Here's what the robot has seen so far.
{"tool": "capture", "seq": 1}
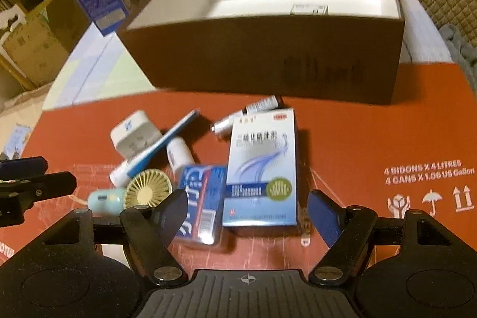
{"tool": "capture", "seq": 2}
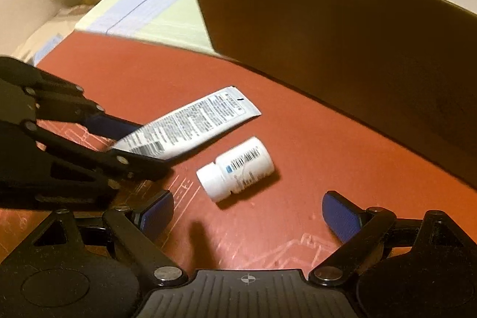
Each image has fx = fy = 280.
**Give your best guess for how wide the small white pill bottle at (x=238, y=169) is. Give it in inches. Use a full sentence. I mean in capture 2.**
The small white pill bottle at (x=238, y=169) has a width of 1.0 inches.

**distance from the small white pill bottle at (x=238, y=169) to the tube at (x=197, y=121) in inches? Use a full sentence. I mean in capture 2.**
From the small white pill bottle at (x=238, y=169) to the tube at (x=197, y=121) it is 2.7 inches.

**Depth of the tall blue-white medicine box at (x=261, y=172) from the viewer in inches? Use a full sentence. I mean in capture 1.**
The camera is separated from the tall blue-white medicine box at (x=261, y=172) by 9.4 inches.

